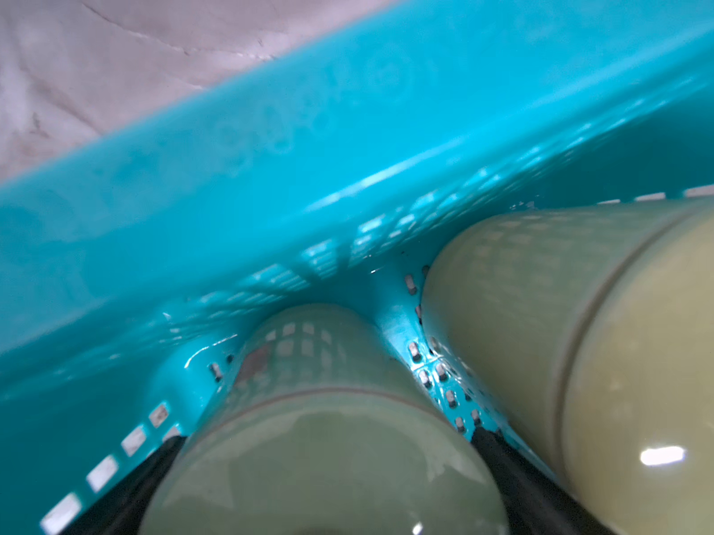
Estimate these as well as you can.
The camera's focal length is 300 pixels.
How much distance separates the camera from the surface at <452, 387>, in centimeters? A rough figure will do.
Depth: 15cm.
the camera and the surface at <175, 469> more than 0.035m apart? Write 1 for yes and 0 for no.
1
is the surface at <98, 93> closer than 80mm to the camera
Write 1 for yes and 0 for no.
0
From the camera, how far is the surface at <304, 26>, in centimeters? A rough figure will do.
Its depth is about 12cm.
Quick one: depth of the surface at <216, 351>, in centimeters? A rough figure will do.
I'd estimate 13cm.
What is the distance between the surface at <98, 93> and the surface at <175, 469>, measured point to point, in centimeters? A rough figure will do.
14cm
